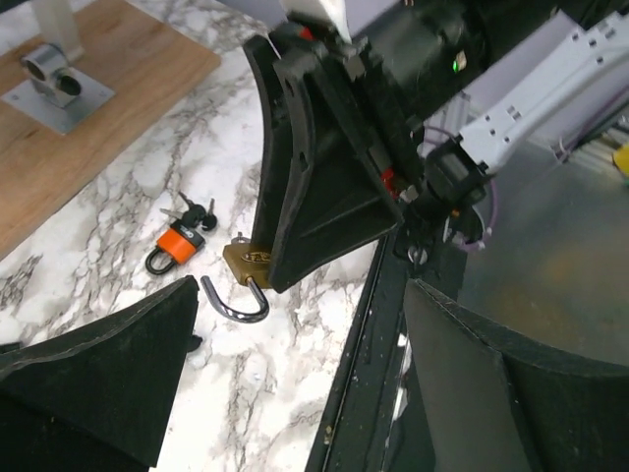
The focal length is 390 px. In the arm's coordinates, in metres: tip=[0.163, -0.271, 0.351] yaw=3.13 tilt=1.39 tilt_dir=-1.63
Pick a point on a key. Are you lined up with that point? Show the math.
Key: at (208, 223)
Where the gripper would land if it went straight down: (245, 398)
Error right in the picture ≈ -0.065 m
Error up in the picture ≈ 0.209 m
Picture right, in the arm's axes = (cos(yaw), sin(yaw)) = (cos(3.13), sin(3.13)) = (-1.000, 0.012)
Picture up, in the arm's axes = (-sin(yaw), cos(yaw)) = (-0.012, -1.000)
Move = error right × picture right + error up × picture up = -0.065 × (-1.000, 0.012) + 0.209 × (-0.012, -1.000) = (0.062, -0.210) m
Target = tip + move = (0.163, -0.271) + (0.062, -0.210) = (0.225, -0.481) m
Distance to move = √(0.062² + (-0.210)²) = 0.219 m
Lined up (within 0.02 m)? 0.219 ≥ 0.02, so no
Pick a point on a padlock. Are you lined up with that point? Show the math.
Padlock: at (248, 260)
Where the gripper would land if it went straight down: (245, 398)
Error right in the picture ≈ -0.018 m
Error up in the picture ≈ 0.041 m
Picture right, in the arm's axes = (cos(yaw), sin(yaw)) = (cos(3.13), sin(3.13)) = (-1.000, 0.012)
Picture up, in the arm's axes = (-sin(yaw), cos(yaw)) = (-0.012, -1.000)
Move = error right × picture right + error up × picture up = -0.018 × (-1.000, 0.012) + 0.041 × (-0.012, -1.000) = (0.018, -0.041) m
Target = tip + move = (0.163, -0.271) + (0.018, -0.041) = (0.181, -0.312) m
Distance to move = √(0.018² + (-0.041)²) = 0.045 m
Lined up (within 0.02 m)? 0.045 ≥ 0.02, so no
